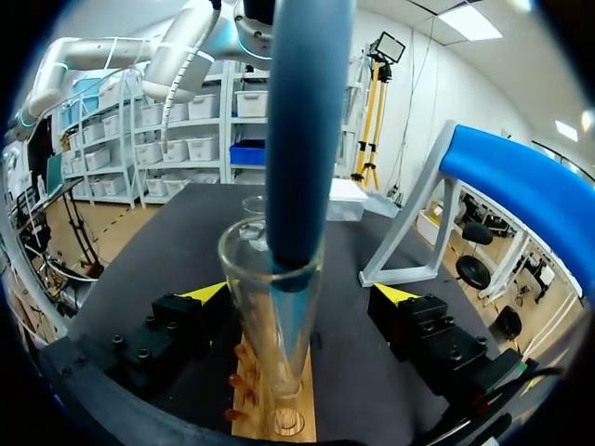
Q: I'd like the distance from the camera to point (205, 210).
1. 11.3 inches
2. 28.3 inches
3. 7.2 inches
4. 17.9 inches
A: 4
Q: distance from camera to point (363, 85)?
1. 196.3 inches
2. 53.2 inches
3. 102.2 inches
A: 2
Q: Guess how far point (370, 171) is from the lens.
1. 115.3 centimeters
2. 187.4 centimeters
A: 2
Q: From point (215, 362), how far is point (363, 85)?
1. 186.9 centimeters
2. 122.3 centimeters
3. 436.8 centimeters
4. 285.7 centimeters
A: 1
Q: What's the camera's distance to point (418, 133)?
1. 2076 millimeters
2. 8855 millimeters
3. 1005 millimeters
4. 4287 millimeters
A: 1
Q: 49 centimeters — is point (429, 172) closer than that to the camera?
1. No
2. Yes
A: 2
